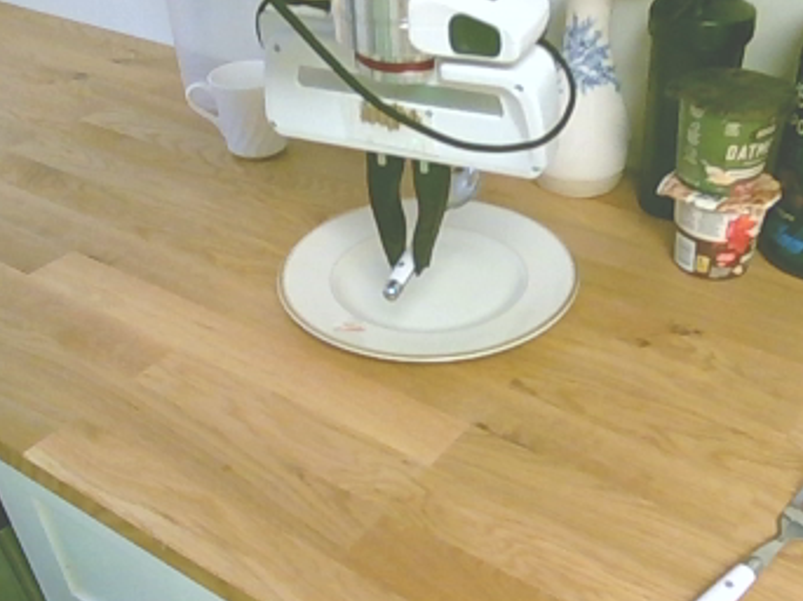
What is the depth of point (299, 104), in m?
0.611
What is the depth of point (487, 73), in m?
0.538
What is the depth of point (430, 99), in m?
0.575
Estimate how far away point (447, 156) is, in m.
0.592
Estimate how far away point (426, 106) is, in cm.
57.6
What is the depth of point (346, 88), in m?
0.593
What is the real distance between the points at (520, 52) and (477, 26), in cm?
2.8
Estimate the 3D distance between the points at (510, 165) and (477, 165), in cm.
2.3
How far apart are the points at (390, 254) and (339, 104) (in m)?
0.117
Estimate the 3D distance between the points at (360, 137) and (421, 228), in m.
0.076
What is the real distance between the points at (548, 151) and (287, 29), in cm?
18.2
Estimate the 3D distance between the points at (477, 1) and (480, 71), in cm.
3.9
